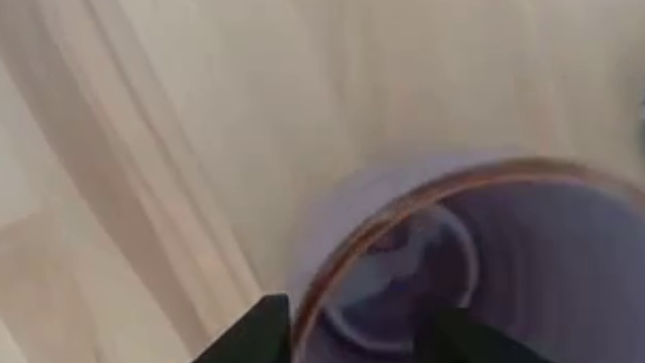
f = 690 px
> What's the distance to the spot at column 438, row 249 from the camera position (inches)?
roughly 8 inches
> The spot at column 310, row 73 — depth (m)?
roughly 0.21 metres
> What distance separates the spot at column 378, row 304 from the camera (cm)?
roughly 21 centimetres
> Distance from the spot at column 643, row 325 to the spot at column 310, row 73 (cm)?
roughly 12 centimetres
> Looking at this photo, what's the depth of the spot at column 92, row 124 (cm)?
roughly 35 centimetres
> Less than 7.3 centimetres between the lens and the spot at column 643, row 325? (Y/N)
N
